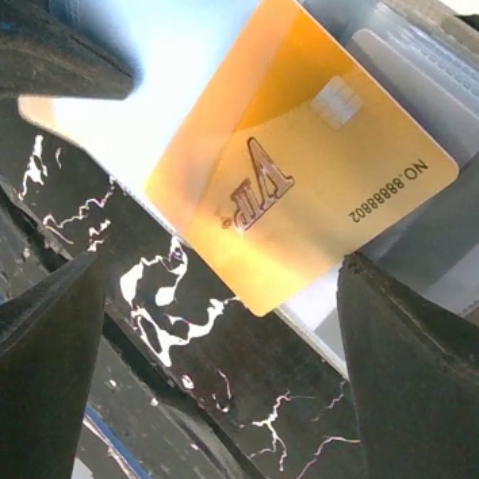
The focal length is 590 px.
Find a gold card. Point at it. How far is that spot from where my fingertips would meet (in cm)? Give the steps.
Where the fingertips would meet: at (219, 261), depth ≈ 14.9 cm
Gold card: at (299, 163), depth ≈ 13.8 cm
Forward = object depth − fingertip depth = 13.8 − 14.9 = -1.1 cm
Right of the fingertips ≈ 1.9 cm
Down from the fingertips ≈ -2.4 cm
Total distance = √(forward² + right² + down²) = √((-1.1)² + 1.9² + (-2.4)²) = 3.3 cm
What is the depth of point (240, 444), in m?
0.239
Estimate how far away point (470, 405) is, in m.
0.069
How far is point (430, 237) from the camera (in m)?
0.129
